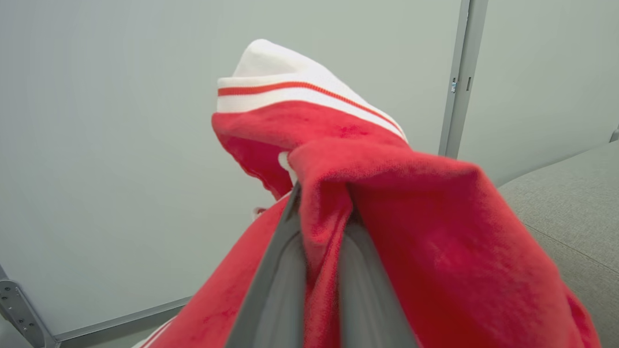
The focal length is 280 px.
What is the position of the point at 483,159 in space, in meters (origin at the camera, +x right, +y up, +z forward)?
(0.516, 0.043, 0.826)

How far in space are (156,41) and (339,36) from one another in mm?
309

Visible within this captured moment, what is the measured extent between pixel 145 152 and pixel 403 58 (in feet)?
1.750

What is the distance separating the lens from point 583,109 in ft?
3.047

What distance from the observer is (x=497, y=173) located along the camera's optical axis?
88.2 cm

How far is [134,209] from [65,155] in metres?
0.136

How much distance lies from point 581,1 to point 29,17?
1205mm

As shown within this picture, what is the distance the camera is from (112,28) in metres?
0.385

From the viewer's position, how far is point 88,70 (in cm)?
39.5

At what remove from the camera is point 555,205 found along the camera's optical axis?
439 mm

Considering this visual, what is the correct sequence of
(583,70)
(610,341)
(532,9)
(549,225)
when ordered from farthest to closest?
(583,70) > (532,9) > (549,225) > (610,341)

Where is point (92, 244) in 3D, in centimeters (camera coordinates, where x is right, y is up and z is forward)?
(-38.5, -12.6, 50.0)

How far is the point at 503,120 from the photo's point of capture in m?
0.790

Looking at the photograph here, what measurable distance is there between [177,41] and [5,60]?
221 millimetres

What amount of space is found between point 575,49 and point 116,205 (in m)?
1.234

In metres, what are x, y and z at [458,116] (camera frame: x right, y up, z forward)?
(0.388, 0.149, 0.726)

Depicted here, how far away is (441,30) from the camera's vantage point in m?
0.601

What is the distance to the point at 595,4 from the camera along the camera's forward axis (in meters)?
0.746

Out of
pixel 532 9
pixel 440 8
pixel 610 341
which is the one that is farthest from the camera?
pixel 532 9

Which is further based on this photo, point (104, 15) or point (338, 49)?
point (338, 49)

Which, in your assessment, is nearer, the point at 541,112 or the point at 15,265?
the point at 15,265

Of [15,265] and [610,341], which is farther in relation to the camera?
[15,265]

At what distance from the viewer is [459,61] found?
66.1 centimetres
